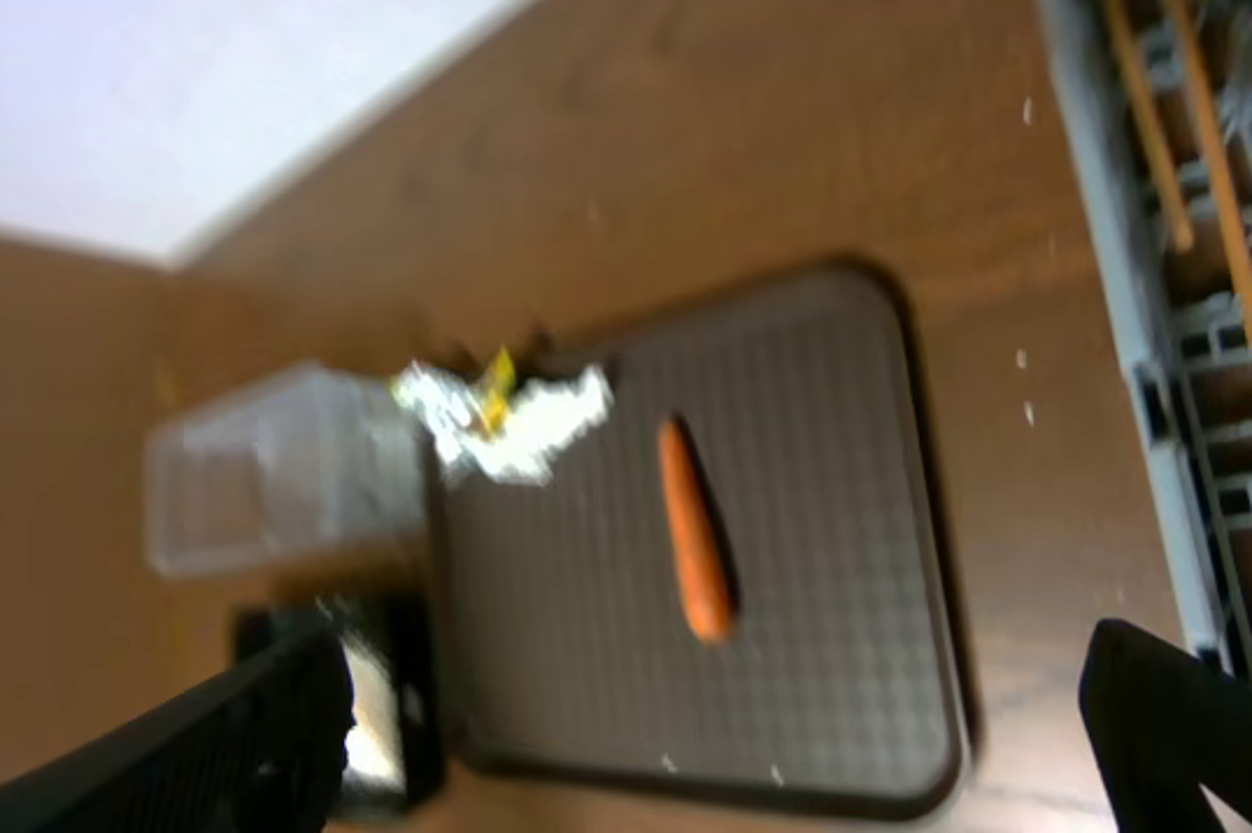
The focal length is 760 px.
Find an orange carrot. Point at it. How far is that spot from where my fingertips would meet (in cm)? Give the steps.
Where the fingertips would meet: at (696, 688), depth: about 9.5 cm
Orange carrot: at (696, 554), depth: about 45.3 cm
Forward = object depth - fingertip depth = 45.3 - 9.5 = 35.8 cm
Right of the fingertips: about -0.1 cm
Down from the fingertips: about 5.1 cm
Total distance = sqrt(forward^2 + right^2 + down^2) = sqrt(35.8^2 + (-0.1)^2 + 5.1^2) = 36.2 cm
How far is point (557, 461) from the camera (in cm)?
54.7
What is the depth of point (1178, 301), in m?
0.32
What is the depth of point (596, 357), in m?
0.53
